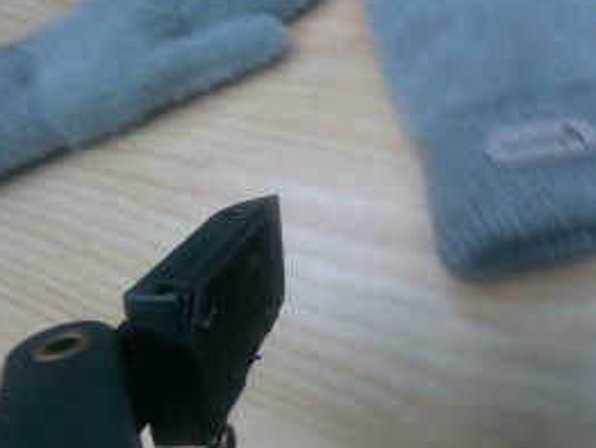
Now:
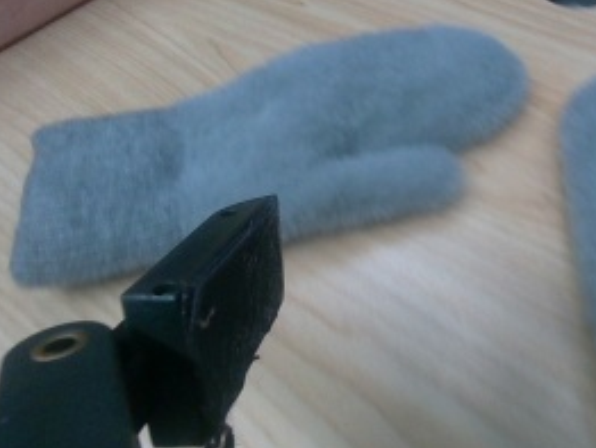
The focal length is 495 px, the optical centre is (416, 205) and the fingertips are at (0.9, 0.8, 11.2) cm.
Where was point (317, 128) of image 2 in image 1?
[149, 17]
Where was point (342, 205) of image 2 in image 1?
[182, 69]
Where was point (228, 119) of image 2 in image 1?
[71, 32]
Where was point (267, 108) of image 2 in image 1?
[104, 16]
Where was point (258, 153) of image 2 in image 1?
[101, 48]
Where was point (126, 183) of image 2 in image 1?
out of view
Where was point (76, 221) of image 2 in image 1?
out of view
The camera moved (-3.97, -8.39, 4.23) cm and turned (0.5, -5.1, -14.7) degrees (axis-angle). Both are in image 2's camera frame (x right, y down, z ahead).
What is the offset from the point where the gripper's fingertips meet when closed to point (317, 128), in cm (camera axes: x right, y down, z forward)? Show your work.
Same point in image 1: (149, 17)
Lens distortion: small
Without the rotation = (149, 17) rotated by (-0.5, 5.1, 14.7) degrees = (256, -25)
Shift in y = -25 − 128 = -153 px
Pixels from centre = -25 − 205 = -230 px
Depth = (focal length × move down − pixels from centre × move ahead) ÷ shift = (495 × (-8.39) − (-230) × 4.23) ÷ (-153) = (-4153.05 − (-972.9)) ÷ (-153) = -3180.15 ÷ (-153) = 20.8 cm
Right of the camera = (x − centre x) × depth ÷ focal length = (317 − 416) × 20.8 ÷ 495 = -4.2 cm
Down from the camera = (y − centre y) × depth ÷ focal length = (128 − 205) × 20.8 ÷ 495 = -3.2 cm
Offset = (right, down, depth) − fingertips = (-4.2, -3.2, 20.8) − (0.9, 0.8, 11.2) = (-5.1, -4.0, 9.6) cm
Between the fingers? no
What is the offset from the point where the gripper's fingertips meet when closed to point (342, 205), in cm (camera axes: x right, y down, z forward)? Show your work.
Same point in image 1: (182, 69)
Lens distortion: small
Without the rotation = (182, 69) rotated by (-0.5, 5.1, 14.7) degrees = (273, 31)
Shift in y = 31 − 205 = -174 px
Pixels from centre = 31 − 205 = -174 px
Depth = (focal length × move down − pixels from centre × move ahead) ÷ shift = (495 × (-8.39) − (-174) × 4.23) ÷ (-174) = (-4153.05 − (-736.02)) ÷ (-174) = -3417.03 ÷ (-174) = 19.6 cm
Right of the camera = (x − centre x) × depth ÷ focal length = (342 − 416) × 19.6 ÷ 495 = -2.9 cm
Down from the camera = (y − centre y) × depth ÷ focal length = (205 − 205) × 19.6 ÷ 495 = 0.0 cm
Offset = (right, down, depth) − fingertips = (-2.9, 0.0, 19.6) − (0.9, 0.8, 11.2) = (-3.8, -0.8, 8.4) cm
Between the fingers? no
